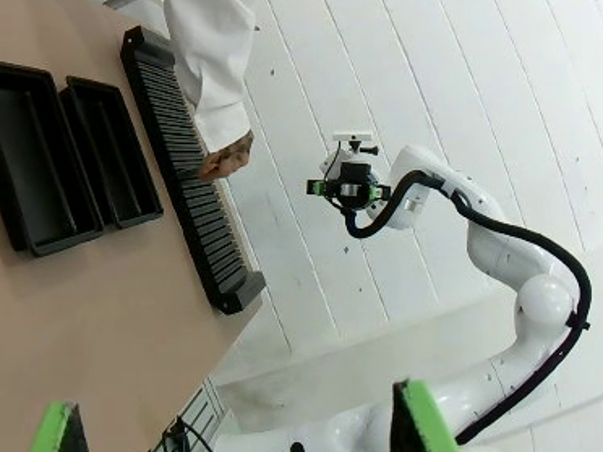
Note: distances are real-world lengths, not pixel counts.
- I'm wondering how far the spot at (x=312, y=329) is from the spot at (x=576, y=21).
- 148 cm
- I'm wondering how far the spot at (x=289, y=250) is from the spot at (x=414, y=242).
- 45 cm
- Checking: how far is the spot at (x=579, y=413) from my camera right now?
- 194 cm
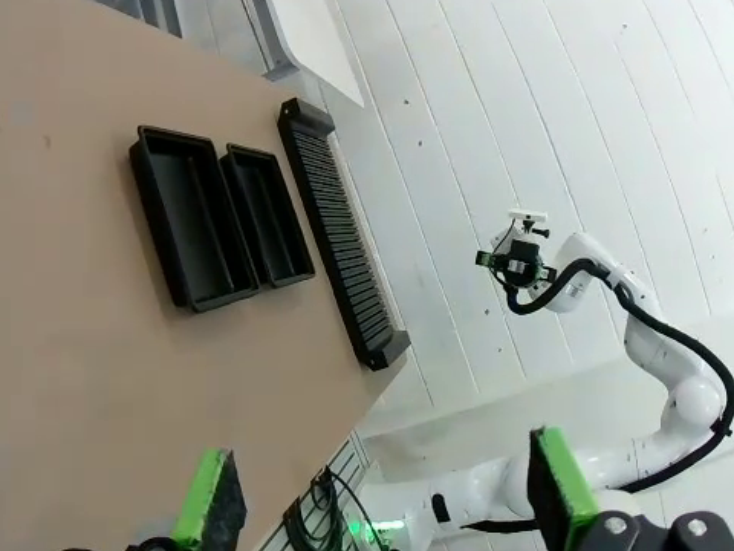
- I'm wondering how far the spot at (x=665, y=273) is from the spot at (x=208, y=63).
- 172 cm
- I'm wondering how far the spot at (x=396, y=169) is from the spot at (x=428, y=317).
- 59 cm
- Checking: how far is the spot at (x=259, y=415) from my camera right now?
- 58 cm
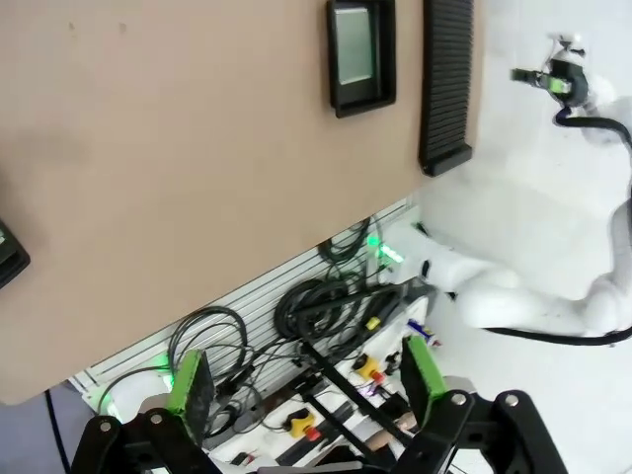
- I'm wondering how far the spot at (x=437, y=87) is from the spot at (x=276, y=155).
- 38 cm
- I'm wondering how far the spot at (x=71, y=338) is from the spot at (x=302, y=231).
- 40 cm
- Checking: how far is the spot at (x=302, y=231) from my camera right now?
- 60 cm
